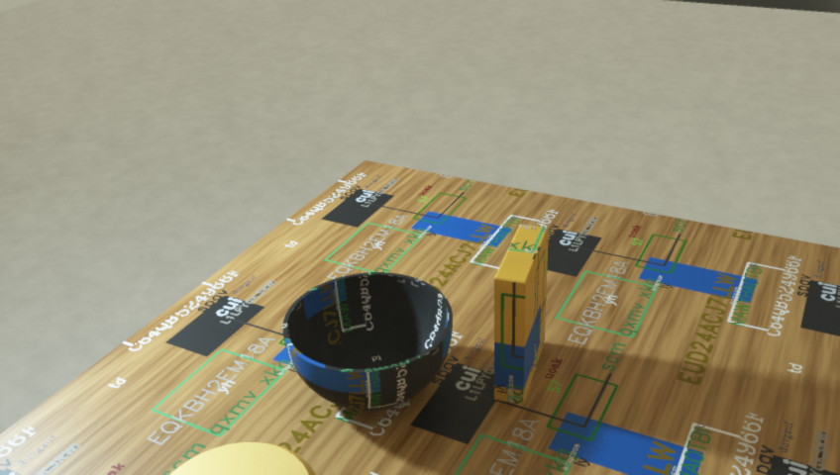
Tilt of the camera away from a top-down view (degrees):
60
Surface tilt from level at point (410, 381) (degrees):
79
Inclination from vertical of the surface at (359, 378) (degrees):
2
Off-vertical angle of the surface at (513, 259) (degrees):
90
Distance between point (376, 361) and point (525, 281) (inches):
5.2
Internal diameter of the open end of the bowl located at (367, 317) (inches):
3.8
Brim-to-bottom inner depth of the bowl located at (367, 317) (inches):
1.8
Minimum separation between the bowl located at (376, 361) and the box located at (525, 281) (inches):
1.1
